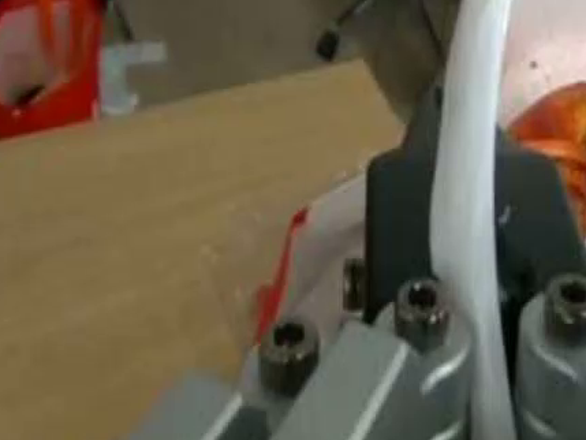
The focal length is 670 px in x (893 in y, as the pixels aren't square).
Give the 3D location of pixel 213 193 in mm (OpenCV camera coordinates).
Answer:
(-73, -21, 660)

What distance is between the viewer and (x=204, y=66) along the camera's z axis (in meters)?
2.036

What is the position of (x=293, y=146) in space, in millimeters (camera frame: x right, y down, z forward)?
(2, -59, 711)

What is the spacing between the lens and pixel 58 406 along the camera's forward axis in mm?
531

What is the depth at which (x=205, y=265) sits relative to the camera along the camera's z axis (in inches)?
24.19

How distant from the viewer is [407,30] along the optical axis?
2308mm

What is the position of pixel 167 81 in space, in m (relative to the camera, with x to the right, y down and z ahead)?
(-0.355, -0.305, 1.971)

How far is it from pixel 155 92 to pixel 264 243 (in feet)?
4.507

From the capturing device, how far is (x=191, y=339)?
0.576 metres

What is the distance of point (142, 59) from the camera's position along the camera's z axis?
192.0 cm

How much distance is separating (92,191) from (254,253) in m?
0.154

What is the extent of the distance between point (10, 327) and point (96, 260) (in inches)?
3.01

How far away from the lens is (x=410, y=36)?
2.291 m

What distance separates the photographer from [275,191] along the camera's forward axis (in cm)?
67.4

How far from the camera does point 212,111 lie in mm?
720
